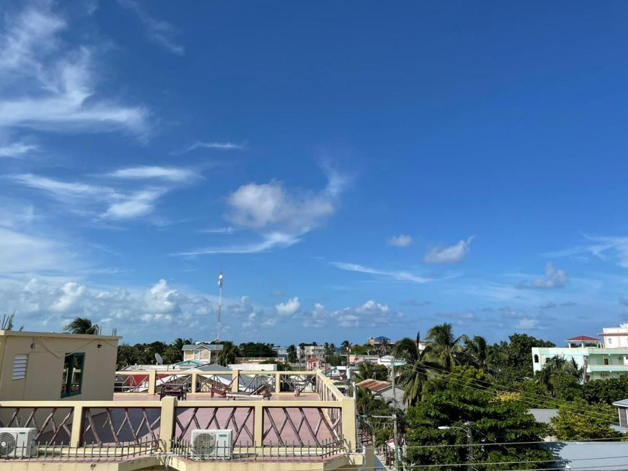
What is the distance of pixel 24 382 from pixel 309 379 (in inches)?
373

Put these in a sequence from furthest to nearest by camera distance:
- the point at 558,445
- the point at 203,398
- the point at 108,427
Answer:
the point at 558,445 > the point at 203,398 > the point at 108,427

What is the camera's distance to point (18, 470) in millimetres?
7084

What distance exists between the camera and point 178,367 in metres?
34.4

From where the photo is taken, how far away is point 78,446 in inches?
290

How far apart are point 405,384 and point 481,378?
765 cm

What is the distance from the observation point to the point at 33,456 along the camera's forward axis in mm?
7263

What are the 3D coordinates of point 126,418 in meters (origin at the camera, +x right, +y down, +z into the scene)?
(-3.17, 3.10, 7.37)

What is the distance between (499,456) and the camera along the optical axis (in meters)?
25.2

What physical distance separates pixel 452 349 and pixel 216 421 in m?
45.1

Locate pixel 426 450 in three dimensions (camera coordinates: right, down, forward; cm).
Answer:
(672, 1288, 2656)

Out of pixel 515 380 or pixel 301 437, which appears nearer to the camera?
pixel 301 437

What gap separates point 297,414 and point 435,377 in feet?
111

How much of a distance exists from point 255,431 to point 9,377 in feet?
16.0

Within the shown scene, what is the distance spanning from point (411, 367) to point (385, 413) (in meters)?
6.61

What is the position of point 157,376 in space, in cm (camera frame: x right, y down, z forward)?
(-551, 496, 1535)

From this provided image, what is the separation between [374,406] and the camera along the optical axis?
5059 cm

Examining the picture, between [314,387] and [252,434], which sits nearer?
[252,434]

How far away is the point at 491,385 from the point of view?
44154 millimetres

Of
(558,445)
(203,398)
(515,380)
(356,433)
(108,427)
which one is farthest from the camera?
(515,380)

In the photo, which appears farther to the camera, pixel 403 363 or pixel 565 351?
pixel 565 351

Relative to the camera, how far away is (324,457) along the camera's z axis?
7.47 metres

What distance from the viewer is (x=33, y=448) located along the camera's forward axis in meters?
7.26
